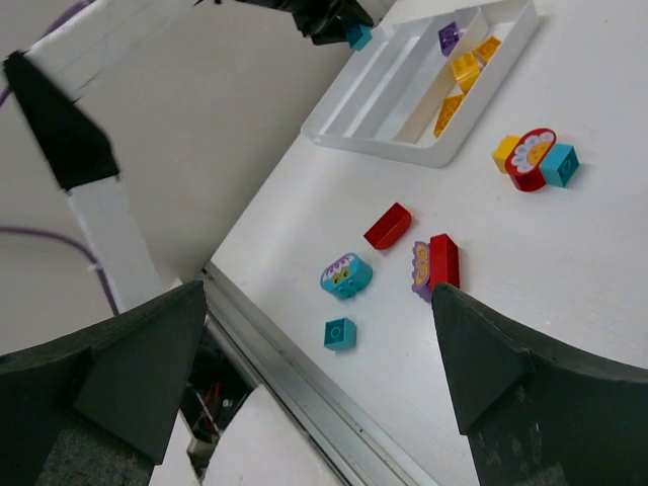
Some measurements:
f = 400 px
<question>How far from the camera would you say pixel (109, 266) is?</question>
<answer>Around 45.3 centimeters.</answer>
<question>Is pixel (306, 463) in front of pixel (301, 146), as seen from the camera? Return a boolean.</question>
<answer>True</answer>
<question>State how much farther from the camera pixel (253, 192) is than pixel (75, 241).</question>
<answer>Around 17.7 centimeters.</answer>
<question>For this image, is the camera closer to pixel (464, 130) or not, when compared with pixel (39, 308)? Return a boolean.</question>
<answer>True</answer>
<question>How far off is pixel (306, 463) from pixel (75, 241)?</question>
<answer>Around 56.3 centimeters.</answer>
